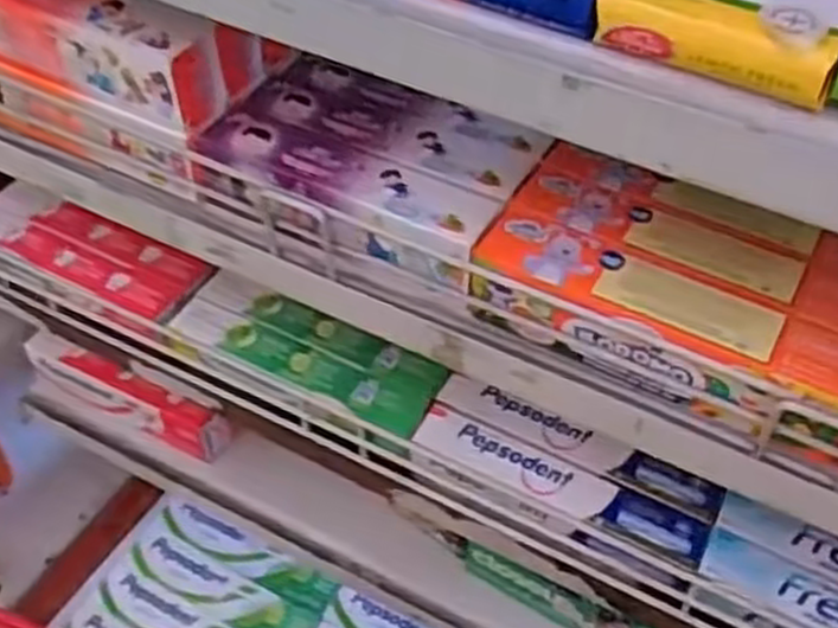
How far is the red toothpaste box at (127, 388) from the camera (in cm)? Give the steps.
Endpoints: (24, 345), (227, 444)
True size ≈ 17.1 cm
Size in pixels = √((227 - 24)² + (444 - 345)²) = 226 px
Focal length ≈ 940 px
Distance from the camera = focal length × true size / size in pixels = 940 × 17.1 / 226 = 71.1 cm
